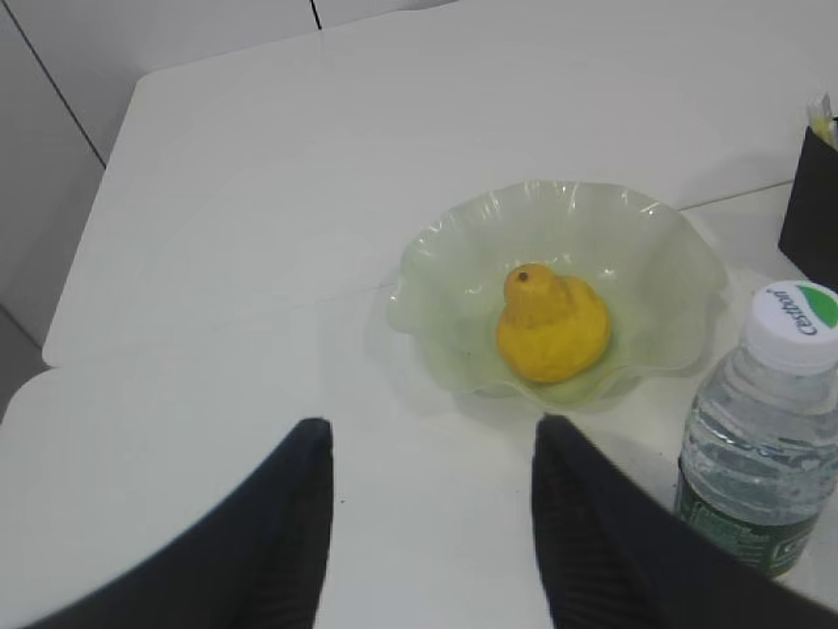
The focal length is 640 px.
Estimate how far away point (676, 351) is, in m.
0.40
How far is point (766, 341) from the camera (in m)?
0.23
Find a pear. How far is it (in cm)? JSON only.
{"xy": [550, 324], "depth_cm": 39.9}
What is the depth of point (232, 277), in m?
0.59
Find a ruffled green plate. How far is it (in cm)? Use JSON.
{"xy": [432, 282], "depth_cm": 48.7}
